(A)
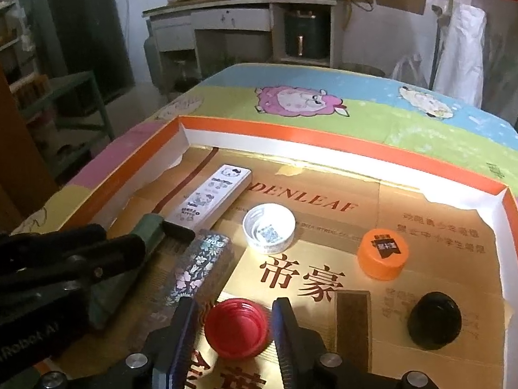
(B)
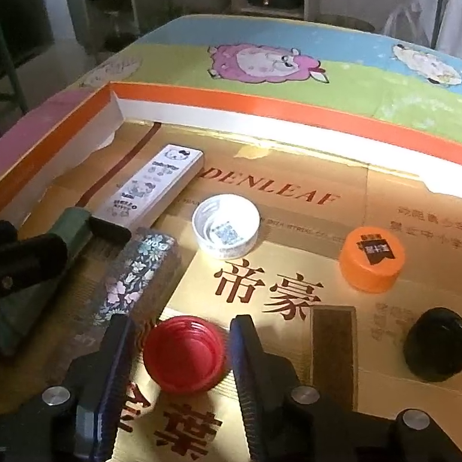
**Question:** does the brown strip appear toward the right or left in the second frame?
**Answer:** Right.

